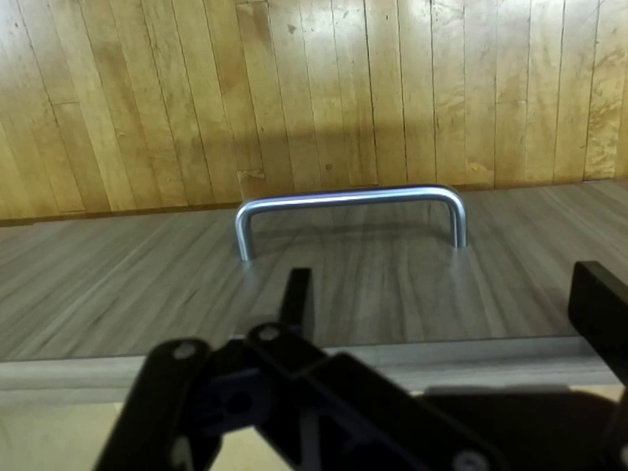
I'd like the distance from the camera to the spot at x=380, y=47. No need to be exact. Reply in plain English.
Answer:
The estimated depth of the spot at x=380, y=47 from the camera is 34 inches.
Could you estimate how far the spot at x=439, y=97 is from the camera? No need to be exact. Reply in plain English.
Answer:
Along the camera's viewing axis, the spot at x=439, y=97 is 35 inches out.
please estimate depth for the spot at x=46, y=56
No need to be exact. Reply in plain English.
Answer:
The z-distance from the camera to the spot at x=46, y=56 is 38 inches.
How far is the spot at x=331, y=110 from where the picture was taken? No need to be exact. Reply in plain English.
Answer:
Relative to the camera, the spot at x=331, y=110 sits at a depth of 36 inches.
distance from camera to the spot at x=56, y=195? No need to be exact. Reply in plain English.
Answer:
The photo places the spot at x=56, y=195 at a depth of 42 inches.
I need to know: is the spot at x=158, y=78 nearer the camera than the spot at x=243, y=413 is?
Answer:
No.
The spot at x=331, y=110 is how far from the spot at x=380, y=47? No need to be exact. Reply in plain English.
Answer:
distance from the spot at x=380, y=47 to the spot at x=331, y=110 is roughly 6 inches
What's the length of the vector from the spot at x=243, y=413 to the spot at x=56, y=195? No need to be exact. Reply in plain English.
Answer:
The spot at x=243, y=413 and the spot at x=56, y=195 sit about 43 inches from each other.
